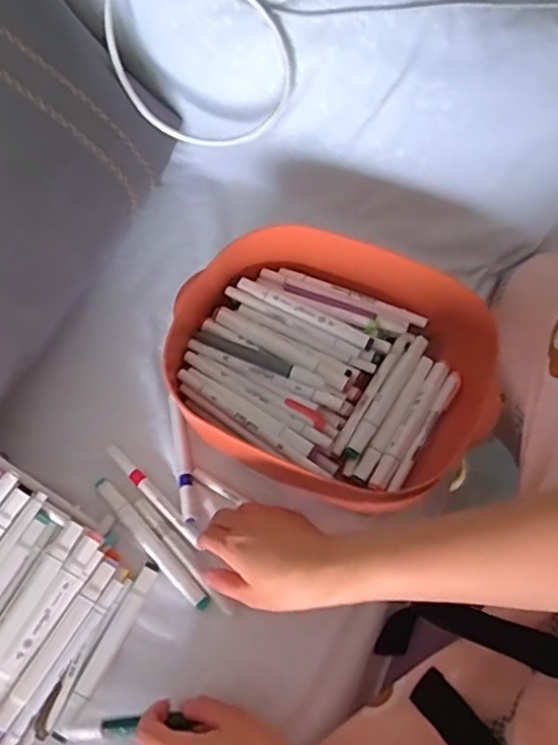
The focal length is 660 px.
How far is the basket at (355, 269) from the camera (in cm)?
60.5
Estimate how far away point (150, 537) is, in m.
0.585
